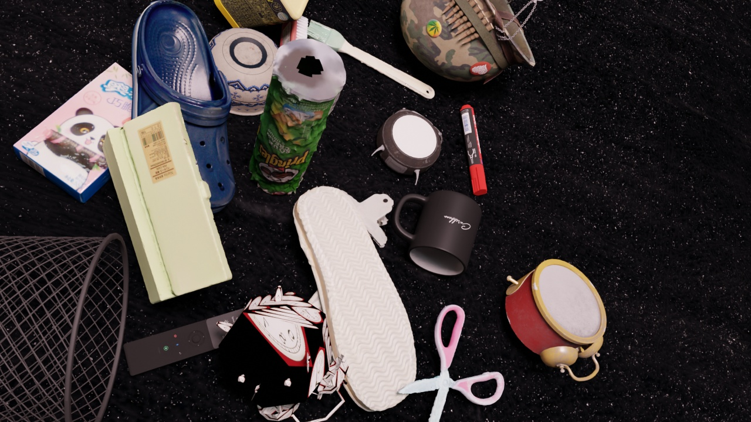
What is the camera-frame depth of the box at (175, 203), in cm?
55.3
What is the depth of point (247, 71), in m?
0.68
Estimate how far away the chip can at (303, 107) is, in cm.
60.2
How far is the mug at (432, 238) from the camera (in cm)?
70.8
